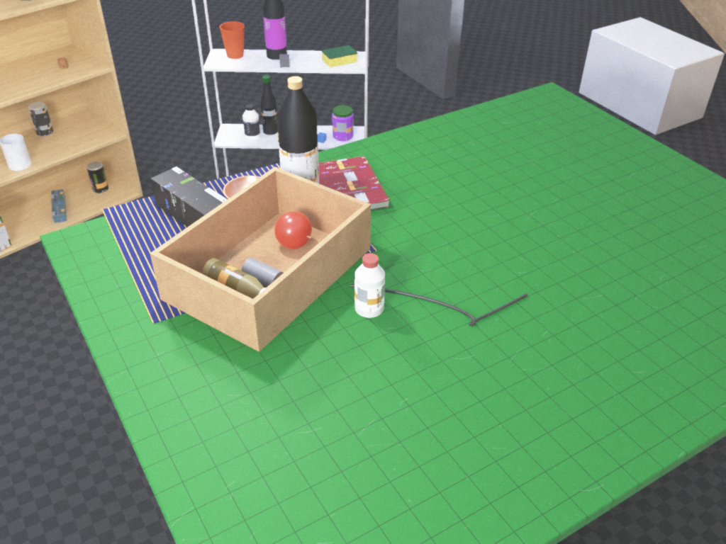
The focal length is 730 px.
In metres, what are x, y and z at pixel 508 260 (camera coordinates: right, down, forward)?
(0.318, -0.026, 1.604)

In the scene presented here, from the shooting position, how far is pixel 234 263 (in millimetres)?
1579

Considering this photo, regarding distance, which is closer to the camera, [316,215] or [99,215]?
[316,215]

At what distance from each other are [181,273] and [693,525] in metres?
1.515

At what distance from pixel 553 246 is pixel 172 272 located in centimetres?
82.8

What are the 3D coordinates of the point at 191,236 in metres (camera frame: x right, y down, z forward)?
(-0.346, -0.071, 1.485)

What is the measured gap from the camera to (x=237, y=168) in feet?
10.842

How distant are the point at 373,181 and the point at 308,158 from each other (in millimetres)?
214

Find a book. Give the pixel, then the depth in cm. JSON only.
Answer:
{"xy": [354, 180], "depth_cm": 180.3}

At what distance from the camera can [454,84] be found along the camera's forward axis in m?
3.813

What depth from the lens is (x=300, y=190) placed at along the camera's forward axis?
5.369 ft

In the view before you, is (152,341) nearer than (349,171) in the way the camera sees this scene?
Yes

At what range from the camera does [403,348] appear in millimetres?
1396

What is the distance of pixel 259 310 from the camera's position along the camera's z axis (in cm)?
132.9

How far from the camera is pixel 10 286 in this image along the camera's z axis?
268.0cm

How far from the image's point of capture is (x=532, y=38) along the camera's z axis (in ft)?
14.638

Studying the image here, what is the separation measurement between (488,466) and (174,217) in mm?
931

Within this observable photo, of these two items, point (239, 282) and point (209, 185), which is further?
point (209, 185)
